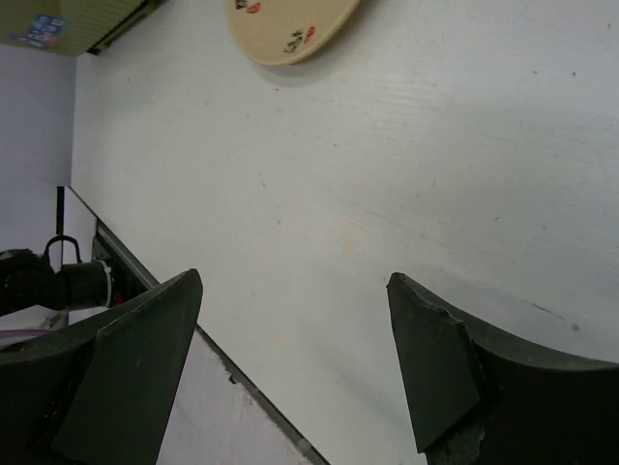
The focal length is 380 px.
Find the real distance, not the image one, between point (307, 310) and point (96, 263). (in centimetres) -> about 38.4 centimetres
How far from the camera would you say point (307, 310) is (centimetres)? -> about 25.6 centimetres
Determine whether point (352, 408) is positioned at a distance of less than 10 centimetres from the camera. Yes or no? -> no
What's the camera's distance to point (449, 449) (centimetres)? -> about 8.9 centimetres
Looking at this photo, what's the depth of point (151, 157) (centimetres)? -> about 43.1 centimetres
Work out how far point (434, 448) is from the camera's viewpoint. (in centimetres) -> about 9.9 centimetres
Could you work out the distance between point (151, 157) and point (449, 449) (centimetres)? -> about 42.8 centimetres
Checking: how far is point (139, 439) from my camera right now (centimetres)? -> about 9.7 centimetres
